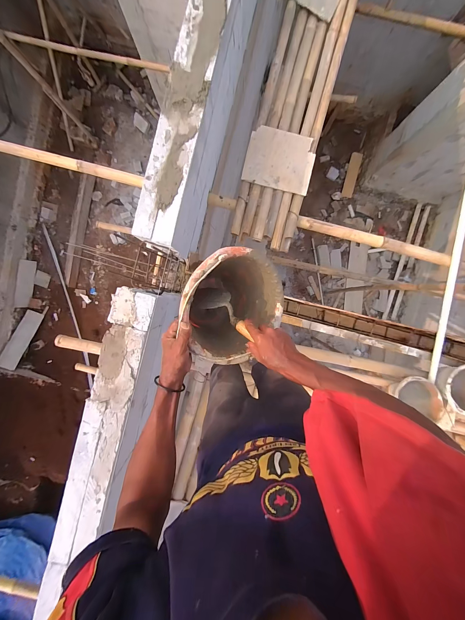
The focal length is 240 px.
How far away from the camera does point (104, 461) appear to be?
2.957 ft

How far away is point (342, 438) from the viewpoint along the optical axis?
0.761ft

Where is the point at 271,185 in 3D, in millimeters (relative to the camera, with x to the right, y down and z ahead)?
(219, -706, 1367)

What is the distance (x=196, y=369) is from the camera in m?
1.40

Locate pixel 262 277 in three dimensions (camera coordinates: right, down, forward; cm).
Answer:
(7.5, -8.0, 59.8)

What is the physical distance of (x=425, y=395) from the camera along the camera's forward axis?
1.27 m

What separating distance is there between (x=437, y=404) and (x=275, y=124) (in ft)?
5.76

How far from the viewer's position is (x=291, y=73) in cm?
134.5

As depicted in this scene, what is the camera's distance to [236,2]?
96.3cm

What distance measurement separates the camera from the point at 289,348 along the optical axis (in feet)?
1.52

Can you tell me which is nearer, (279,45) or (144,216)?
(144,216)

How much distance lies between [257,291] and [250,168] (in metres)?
1.05

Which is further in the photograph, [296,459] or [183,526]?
[296,459]

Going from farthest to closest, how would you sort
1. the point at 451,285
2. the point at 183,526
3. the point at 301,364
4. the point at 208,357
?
1. the point at 451,285
2. the point at 208,357
3. the point at 301,364
4. the point at 183,526

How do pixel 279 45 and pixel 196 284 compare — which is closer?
pixel 196 284

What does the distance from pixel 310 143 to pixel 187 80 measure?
30.53 inches

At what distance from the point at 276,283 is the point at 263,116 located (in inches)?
52.19

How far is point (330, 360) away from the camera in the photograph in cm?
137.1

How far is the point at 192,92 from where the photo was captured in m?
0.88

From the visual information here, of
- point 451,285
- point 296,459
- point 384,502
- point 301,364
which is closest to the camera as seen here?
point 384,502

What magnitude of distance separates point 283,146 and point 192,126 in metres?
0.67

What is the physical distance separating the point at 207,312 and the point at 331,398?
44.9cm

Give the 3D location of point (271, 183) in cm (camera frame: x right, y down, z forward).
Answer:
(21.9, -71.1, 136.4)
